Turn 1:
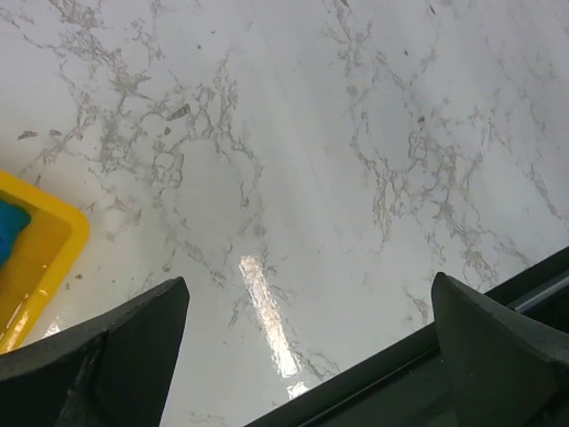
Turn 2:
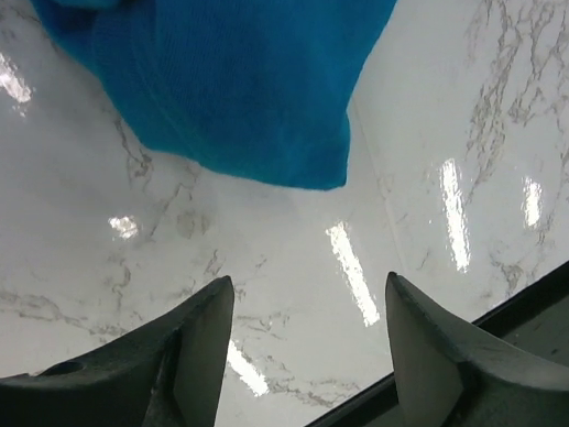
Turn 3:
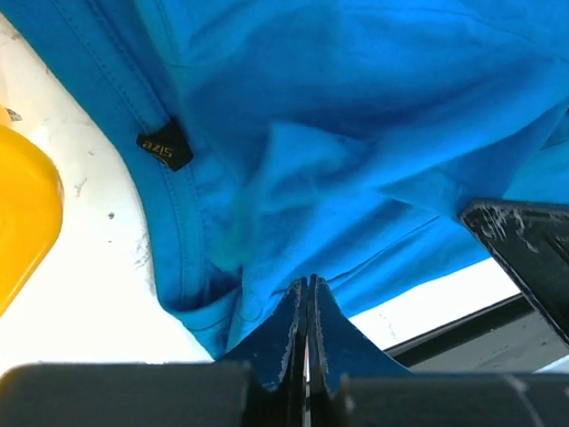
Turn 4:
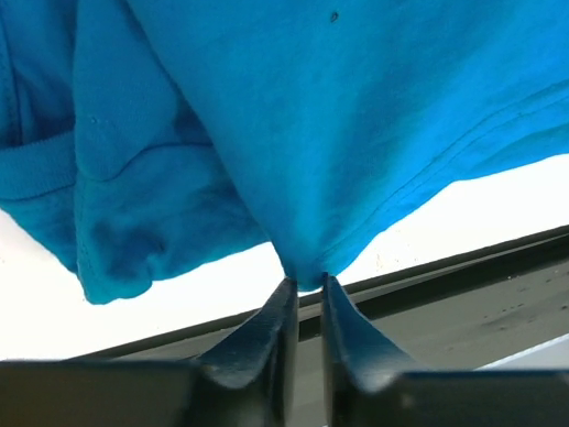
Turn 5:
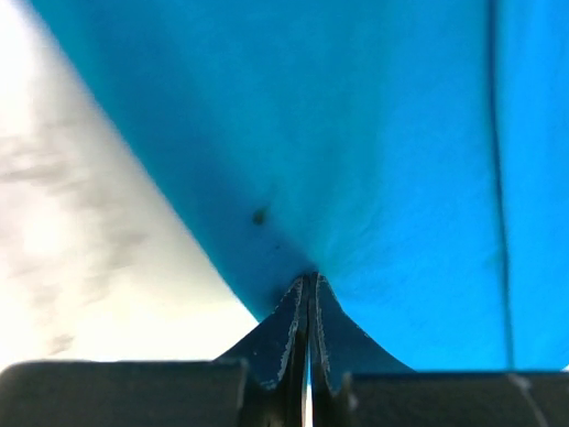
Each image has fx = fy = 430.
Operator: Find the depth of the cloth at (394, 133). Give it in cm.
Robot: The depth is 13.0 cm.
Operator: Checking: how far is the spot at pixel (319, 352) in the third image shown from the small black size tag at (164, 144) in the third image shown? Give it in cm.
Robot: About 10.6 cm.
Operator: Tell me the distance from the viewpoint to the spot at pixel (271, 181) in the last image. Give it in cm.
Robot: About 12.3 cm.
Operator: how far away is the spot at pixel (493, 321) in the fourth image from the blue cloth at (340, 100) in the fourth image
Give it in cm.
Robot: Looks like 24.3 cm.
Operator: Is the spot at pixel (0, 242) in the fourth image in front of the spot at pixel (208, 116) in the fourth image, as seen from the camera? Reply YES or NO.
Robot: NO
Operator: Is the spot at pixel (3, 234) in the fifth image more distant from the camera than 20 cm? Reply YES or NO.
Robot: NO
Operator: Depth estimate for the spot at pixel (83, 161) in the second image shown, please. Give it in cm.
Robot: Close to 14.7 cm.
